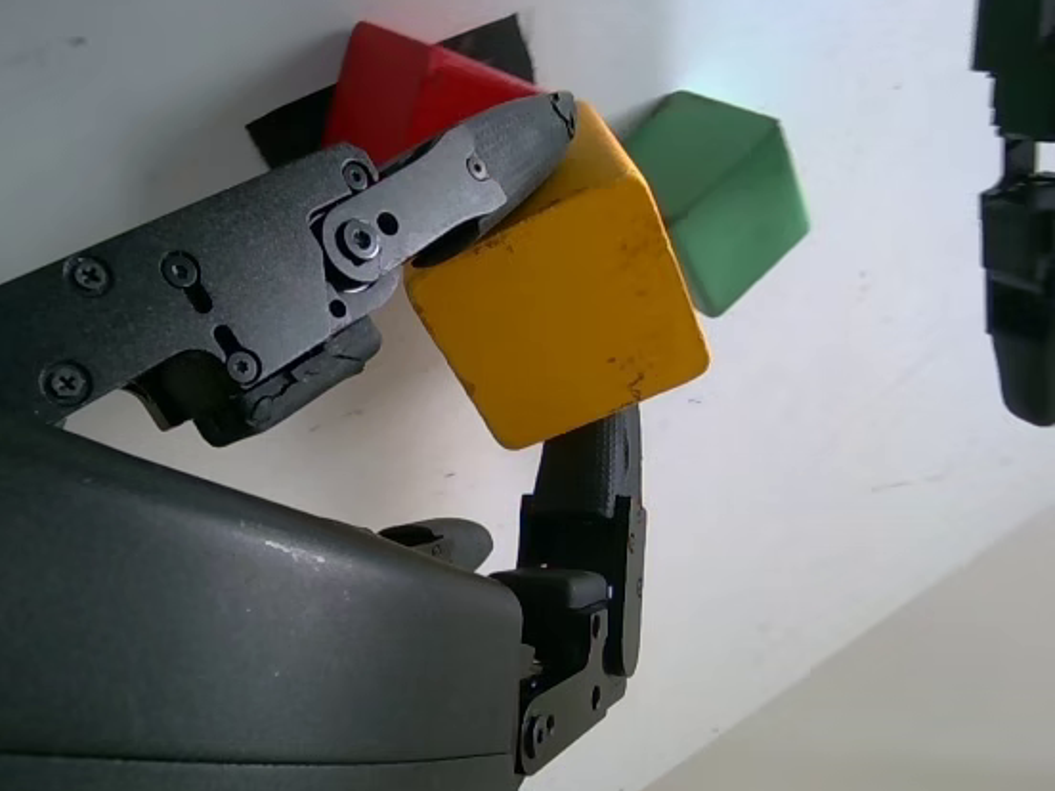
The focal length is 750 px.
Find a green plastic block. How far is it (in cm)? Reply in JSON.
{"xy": [713, 159], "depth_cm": 21.1}
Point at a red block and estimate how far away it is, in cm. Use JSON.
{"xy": [408, 88], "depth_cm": 16.1}
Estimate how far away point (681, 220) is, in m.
0.206
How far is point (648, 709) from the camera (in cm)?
45.1
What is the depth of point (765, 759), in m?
0.551
